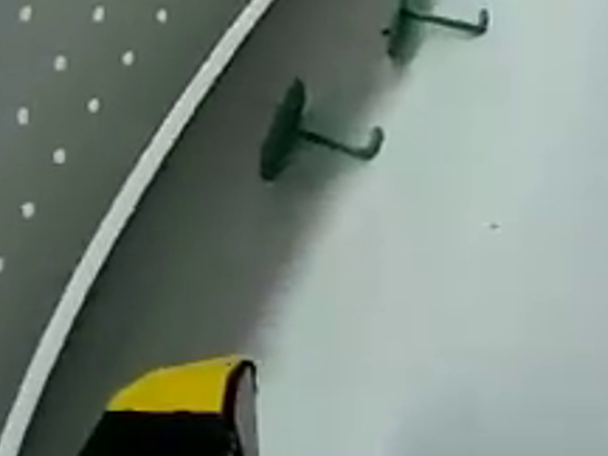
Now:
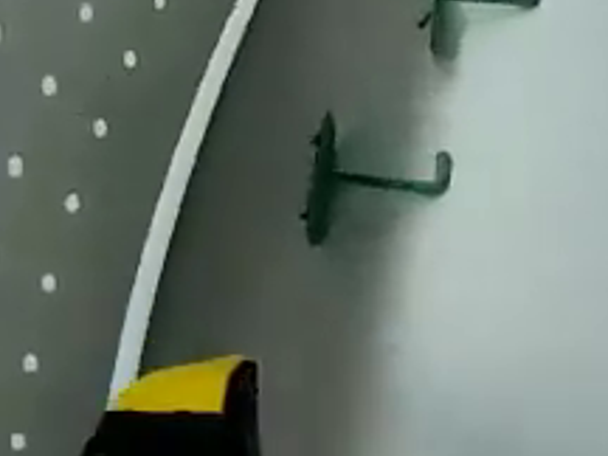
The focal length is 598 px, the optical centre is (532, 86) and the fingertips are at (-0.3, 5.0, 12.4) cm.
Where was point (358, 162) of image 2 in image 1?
[316, 124]
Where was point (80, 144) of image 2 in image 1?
[76, 112]
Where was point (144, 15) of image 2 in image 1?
[147, 24]
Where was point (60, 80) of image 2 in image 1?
[69, 59]
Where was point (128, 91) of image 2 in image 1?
[120, 84]
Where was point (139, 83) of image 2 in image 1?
[129, 80]
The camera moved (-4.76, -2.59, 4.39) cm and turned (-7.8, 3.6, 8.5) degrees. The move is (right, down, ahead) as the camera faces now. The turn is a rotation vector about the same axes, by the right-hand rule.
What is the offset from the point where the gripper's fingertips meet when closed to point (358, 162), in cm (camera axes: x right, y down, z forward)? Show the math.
Match in image 1: (316, 124)
Lens distortion: too large to triangulate
Depth by eye: about 19.5 cm
Right of the camera: about -5.9 cm
Down from the camera: about 2.6 cm
Offset = (right, down, depth) - fingertips = (-5.9, 2.6, 19.5) - (-0.3, 5.0, 12.4) = (-5.6, -2.4, 7.1) cm
Between the fingers? no
